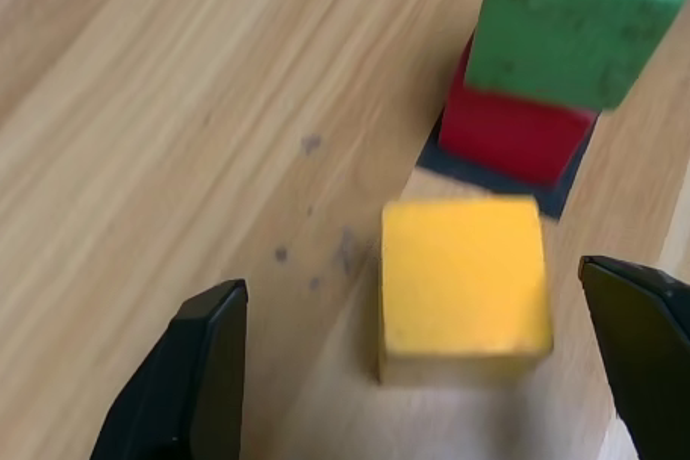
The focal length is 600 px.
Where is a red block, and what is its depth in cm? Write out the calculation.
Pixel: (525, 139)
Opposite edges: (450, 93), (571, 158)
Apparent size = sqrt((571 - 450)**2 + (158 - 93)**2) = 137 px
Actual size ~ 3.9 cm
Distance from the camera = focal length * actual size / apparent size = 600 * 3.9 / 137 = 17.1 cm
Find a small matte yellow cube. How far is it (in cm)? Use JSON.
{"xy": [465, 307], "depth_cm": 13.1}
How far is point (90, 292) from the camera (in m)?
0.178
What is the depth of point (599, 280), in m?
0.115
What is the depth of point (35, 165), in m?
0.194
